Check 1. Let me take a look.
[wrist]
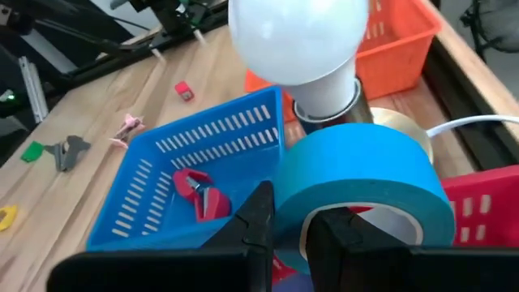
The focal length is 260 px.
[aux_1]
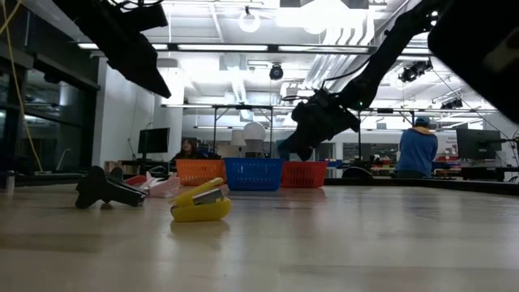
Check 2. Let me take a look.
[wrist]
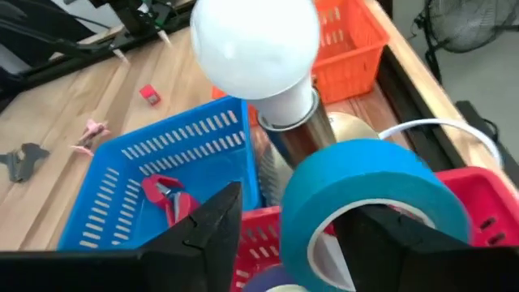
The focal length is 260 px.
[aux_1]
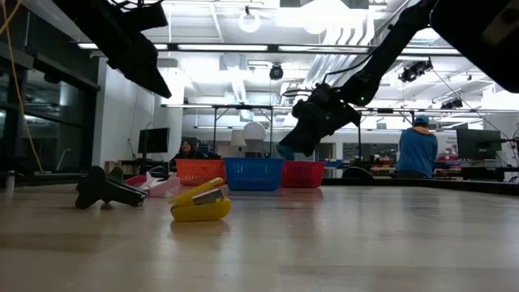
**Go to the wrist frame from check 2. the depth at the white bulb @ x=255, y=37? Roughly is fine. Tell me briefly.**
About 10 centimeters from the camera.

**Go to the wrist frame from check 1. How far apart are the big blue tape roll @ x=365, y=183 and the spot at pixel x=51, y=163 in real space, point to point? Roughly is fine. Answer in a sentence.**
I get 53 centimeters.

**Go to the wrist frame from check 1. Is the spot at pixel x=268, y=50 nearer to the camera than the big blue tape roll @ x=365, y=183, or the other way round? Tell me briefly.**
The big blue tape roll @ x=365, y=183, it seems.

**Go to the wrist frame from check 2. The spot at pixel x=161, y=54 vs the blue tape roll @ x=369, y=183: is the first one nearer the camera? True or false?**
false

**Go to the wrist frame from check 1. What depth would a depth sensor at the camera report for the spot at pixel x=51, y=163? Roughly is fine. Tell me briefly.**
Looks like 44 centimeters.

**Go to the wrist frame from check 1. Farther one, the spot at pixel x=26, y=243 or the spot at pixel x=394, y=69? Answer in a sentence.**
The more distant is the spot at pixel x=26, y=243.

